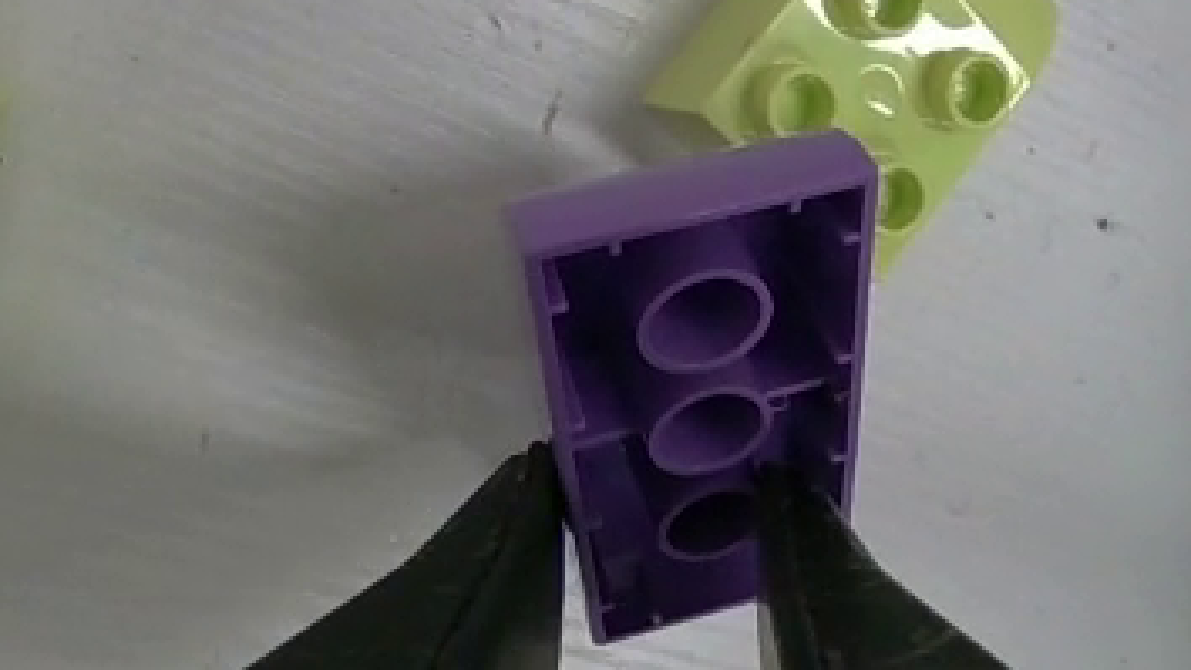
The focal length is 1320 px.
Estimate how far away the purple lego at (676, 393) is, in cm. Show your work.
Real span ≈ 3.1 cm
Edge pixels: (552, 418), (859, 358)
Span in pixels = sqrt((859 - 552)^2 + (418 - 358)^2) = 313 px
Distance from the camera = focal length * real span / span in pixels = 1320 * 3.1 / 313 = 13.1 cm
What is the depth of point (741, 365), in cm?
13.1
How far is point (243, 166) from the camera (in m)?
0.14
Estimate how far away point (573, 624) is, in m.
0.17
